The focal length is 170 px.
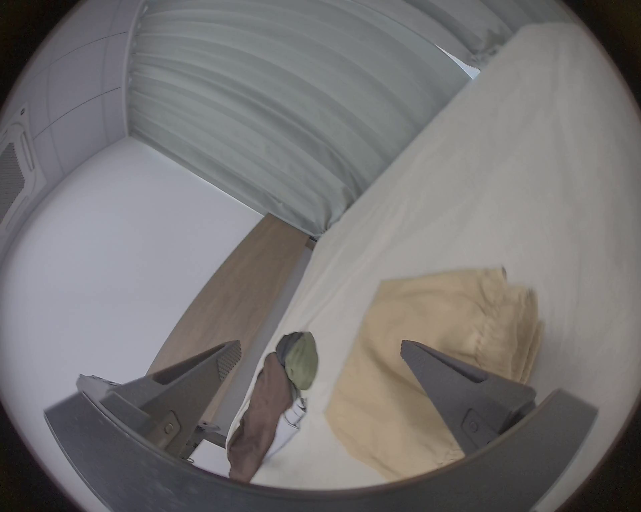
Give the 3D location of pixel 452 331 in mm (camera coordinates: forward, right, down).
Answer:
(156, 151, 84)

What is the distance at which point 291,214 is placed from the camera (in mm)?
1313

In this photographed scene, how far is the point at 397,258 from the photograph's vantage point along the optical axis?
340mm

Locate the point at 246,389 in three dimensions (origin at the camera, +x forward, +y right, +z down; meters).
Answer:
(0.700, -0.366, 0.669)

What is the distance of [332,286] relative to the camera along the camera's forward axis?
575mm

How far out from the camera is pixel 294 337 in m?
0.500

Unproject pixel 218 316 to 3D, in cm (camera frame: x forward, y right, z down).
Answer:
(82.9, -54.9, 32.1)

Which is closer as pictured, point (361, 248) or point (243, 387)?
point (361, 248)

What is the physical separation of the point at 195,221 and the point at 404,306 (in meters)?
1.371

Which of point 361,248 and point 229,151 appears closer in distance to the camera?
point 361,248

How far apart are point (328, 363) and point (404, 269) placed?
253mm

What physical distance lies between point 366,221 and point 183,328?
1031 mm

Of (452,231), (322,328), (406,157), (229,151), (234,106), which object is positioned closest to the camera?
(452,231)

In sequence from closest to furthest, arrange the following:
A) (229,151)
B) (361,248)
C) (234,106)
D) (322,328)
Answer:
(322,328) < (361,248) < (234,106) < (229,151)

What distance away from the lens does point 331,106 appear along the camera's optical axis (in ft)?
2.330

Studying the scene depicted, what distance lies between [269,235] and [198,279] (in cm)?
57.0

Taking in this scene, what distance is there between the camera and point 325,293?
593 millimetres

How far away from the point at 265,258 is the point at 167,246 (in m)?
0.675

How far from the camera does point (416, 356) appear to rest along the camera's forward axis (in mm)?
75

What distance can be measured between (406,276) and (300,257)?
102.4 centimetres

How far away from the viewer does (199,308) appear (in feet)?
2.635

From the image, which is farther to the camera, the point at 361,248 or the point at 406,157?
the point at 406,157

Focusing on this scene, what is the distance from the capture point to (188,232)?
101.4 cm
